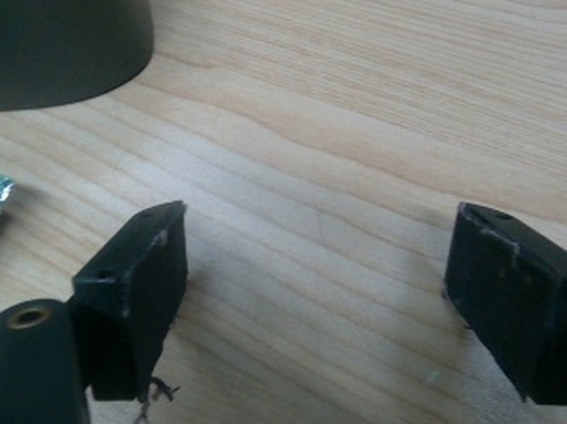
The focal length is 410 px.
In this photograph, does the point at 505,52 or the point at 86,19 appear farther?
the point at 505,52

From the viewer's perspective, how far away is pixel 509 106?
13.6 cm

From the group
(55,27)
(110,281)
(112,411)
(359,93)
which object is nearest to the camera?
(110,281)

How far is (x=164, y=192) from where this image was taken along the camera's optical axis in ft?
0.389

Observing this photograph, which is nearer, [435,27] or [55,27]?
[55,27]

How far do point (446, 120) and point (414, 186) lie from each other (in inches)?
1.14

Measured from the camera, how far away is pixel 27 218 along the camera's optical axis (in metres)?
0.114

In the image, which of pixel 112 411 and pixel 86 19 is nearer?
pixel 112 411

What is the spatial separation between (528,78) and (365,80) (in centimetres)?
5.6

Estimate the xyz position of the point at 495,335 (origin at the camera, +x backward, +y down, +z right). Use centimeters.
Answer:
(-7.6, 2.3, 3.9)

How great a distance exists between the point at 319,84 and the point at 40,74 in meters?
0.088

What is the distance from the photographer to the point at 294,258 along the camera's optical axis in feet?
0.357

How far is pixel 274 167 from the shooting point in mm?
123

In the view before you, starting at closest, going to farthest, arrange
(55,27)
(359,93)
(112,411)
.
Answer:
(112,411), (55,27), (359,93)

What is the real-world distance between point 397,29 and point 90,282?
142 millimetres

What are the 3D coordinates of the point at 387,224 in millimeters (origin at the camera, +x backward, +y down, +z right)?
(-114, 3, 29)

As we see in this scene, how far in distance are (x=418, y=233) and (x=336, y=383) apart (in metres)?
0.045

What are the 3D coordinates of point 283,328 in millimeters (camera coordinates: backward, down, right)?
(-100, 28, 0)

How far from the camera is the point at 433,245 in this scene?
0.364 feet

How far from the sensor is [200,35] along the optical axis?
152 mm

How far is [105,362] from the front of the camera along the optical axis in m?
0.065

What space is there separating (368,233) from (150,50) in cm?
10.0

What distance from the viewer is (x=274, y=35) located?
0.152m
